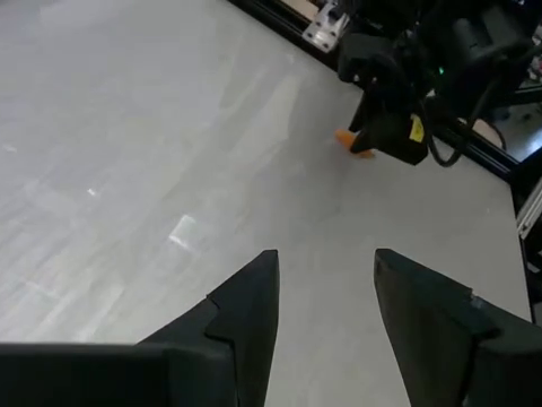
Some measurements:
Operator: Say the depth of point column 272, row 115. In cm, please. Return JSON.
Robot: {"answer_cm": 46.3}
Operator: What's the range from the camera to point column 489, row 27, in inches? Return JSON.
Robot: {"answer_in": 11.0}
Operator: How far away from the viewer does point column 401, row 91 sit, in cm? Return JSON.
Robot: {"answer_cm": 37.5}
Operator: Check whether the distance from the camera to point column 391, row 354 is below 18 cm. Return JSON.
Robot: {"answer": false}
